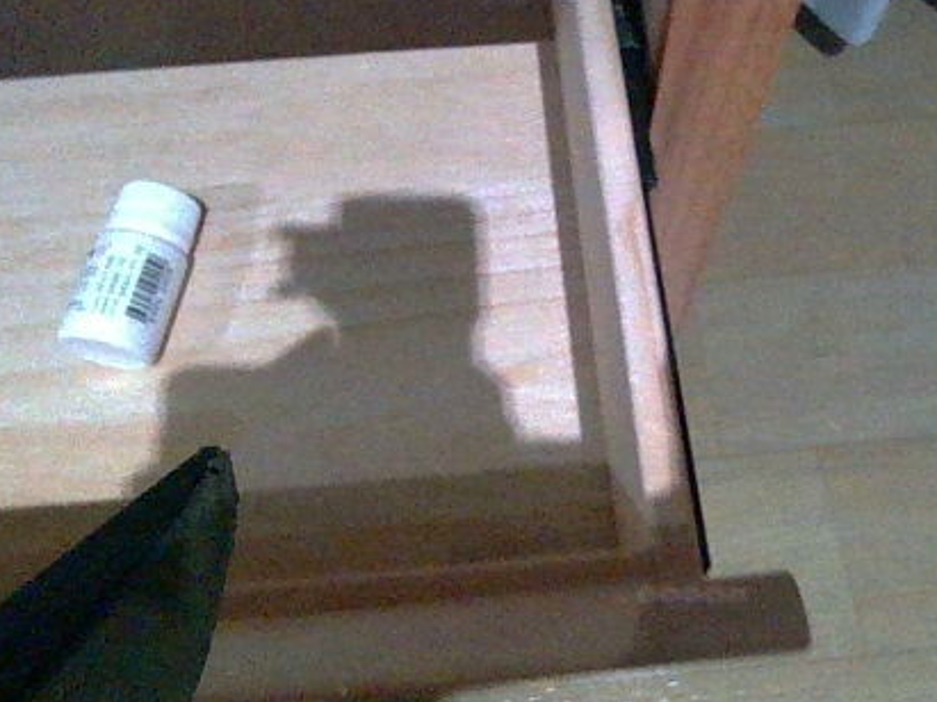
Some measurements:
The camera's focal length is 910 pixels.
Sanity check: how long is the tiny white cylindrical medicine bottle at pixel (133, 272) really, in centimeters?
6.1cm
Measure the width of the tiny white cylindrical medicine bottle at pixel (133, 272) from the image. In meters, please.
0.030m
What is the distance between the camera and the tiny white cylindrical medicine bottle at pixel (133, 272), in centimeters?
28.3cm
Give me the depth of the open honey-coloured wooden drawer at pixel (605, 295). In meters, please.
0.250m
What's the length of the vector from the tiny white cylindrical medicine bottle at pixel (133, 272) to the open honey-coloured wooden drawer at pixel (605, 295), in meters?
0.148m
